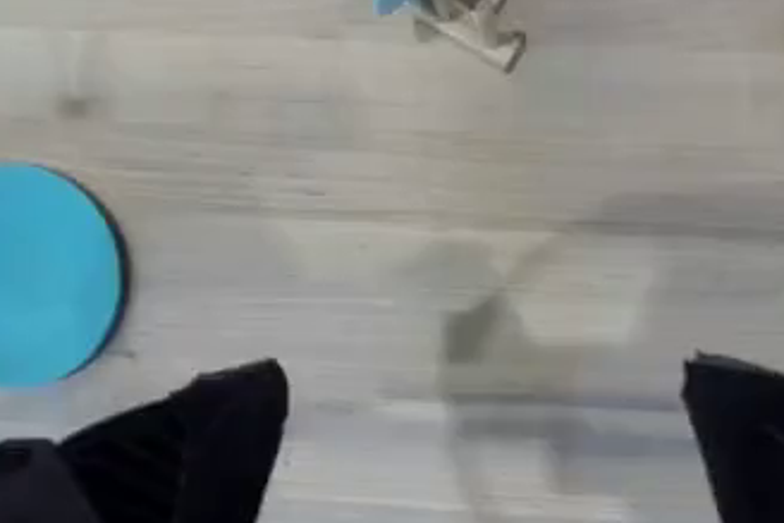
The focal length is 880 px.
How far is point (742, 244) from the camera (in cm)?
43.2
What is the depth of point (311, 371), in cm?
45.0
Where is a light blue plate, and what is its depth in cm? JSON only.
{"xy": [15, 261], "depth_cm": 45.1}
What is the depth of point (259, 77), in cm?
44.3
